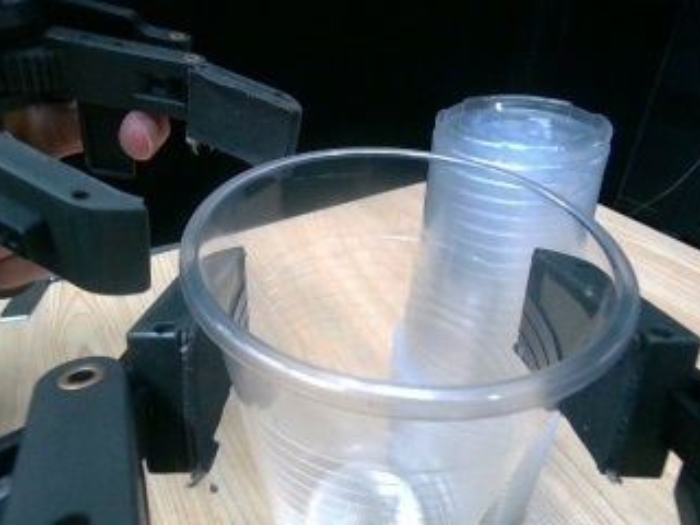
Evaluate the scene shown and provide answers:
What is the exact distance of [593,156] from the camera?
4.98 inches

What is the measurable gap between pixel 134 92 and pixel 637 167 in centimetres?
149.8

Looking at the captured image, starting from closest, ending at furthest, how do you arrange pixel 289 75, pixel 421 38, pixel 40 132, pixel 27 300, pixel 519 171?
pixel 519 171 → pixel 40 132 → pixel 27 300 → pixel 289 75 → pixel 421 38

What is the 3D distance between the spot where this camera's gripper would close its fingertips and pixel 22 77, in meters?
0.12

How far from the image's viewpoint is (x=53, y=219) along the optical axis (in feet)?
0.29

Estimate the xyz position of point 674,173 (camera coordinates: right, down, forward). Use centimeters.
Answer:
(88.4, -24.2, 130.8)

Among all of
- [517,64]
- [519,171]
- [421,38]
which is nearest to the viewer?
[519,171]

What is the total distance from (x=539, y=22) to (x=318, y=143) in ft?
2.35

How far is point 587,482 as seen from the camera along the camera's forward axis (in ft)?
0.79

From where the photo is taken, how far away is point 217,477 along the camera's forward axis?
0.24 m

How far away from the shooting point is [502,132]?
0.441ft

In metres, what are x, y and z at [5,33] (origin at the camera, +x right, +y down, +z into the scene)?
(-0.100, -0.067, 0.135)

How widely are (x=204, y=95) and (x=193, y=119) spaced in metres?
0.01

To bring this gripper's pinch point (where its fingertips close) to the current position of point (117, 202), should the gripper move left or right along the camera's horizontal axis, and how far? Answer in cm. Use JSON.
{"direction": "left", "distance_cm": 4.9}

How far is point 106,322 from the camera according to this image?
1.136 ft

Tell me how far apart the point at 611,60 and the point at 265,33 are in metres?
0.93

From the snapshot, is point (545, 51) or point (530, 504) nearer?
point (530, 504)

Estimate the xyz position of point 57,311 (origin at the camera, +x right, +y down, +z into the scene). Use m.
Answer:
(-0.224, 0.038, 0.357)

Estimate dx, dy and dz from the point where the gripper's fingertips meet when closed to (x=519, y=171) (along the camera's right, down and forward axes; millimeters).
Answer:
(38, -30, 12)

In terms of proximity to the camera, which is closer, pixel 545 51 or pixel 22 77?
pixel 22 77

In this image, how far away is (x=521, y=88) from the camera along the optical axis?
1313 millimetres

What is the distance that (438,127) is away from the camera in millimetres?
144

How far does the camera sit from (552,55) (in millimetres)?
1272

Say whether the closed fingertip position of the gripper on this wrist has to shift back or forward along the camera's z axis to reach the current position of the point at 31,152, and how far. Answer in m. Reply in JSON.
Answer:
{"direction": "back", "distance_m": 0.021}

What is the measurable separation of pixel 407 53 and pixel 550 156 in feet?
3.40

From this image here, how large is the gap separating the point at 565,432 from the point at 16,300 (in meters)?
0.40

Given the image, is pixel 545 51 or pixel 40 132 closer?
pixel 40 132
